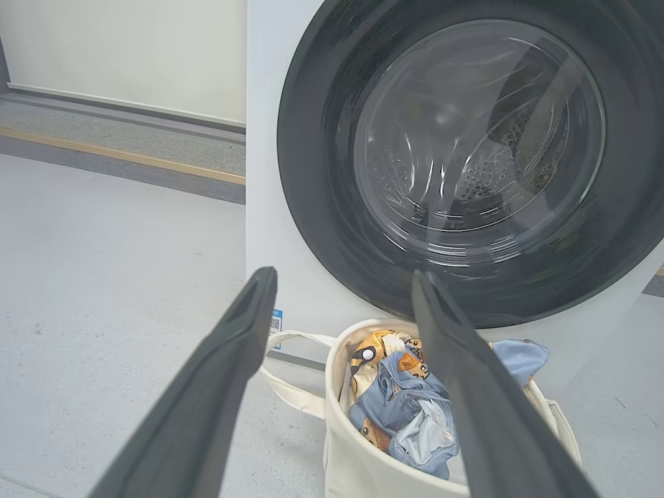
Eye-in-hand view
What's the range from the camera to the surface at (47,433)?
57.3 cm
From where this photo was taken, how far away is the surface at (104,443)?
56.9 cm
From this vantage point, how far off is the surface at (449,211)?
48.8 cm
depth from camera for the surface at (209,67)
135.2 cm
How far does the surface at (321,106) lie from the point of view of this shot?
40.3 cm
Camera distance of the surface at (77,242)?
102.6 cm
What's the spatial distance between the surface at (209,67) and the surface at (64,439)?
130.6 cm
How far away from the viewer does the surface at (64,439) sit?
56.7 cm
